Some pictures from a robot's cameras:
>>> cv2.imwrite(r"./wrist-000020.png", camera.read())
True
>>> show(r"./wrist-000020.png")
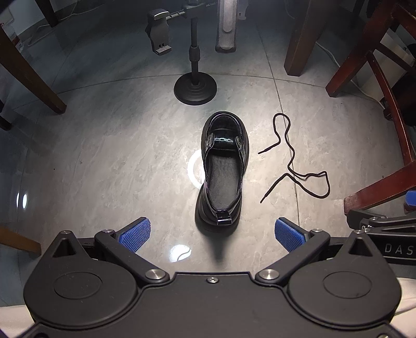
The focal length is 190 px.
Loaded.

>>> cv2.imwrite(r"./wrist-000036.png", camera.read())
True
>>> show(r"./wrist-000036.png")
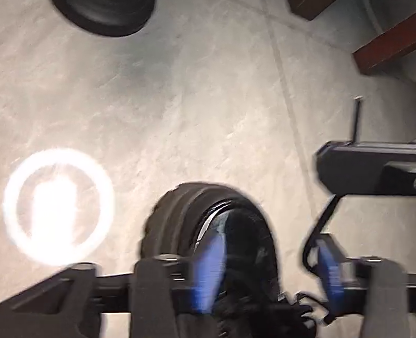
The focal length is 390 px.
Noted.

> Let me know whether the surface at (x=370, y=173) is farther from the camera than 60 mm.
Yep
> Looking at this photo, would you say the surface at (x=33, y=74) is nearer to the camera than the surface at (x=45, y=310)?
Nope
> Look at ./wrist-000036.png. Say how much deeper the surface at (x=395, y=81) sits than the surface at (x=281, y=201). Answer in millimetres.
284
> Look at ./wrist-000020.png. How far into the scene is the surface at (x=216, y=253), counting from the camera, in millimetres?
363
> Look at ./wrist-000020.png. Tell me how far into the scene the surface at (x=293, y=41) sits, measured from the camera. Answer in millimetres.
425
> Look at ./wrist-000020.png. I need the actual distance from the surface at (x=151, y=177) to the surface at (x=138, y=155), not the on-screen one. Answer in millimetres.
66
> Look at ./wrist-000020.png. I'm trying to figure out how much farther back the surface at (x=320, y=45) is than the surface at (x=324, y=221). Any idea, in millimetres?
216
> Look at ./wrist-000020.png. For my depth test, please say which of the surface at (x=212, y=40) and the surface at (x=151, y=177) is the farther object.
surface at (x=212, y=40)
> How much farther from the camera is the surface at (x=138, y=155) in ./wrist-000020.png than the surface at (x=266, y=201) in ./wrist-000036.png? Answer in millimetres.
59
